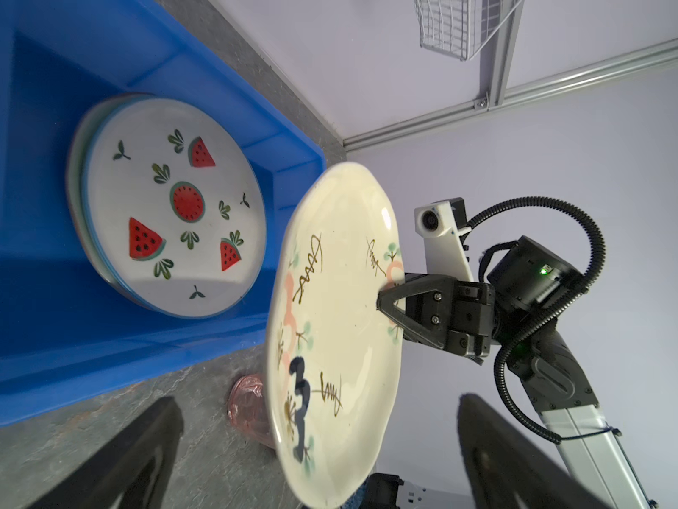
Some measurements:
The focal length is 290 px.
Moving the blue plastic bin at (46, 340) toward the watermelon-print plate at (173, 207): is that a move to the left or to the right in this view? right
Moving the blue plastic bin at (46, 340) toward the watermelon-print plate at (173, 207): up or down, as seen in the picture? up
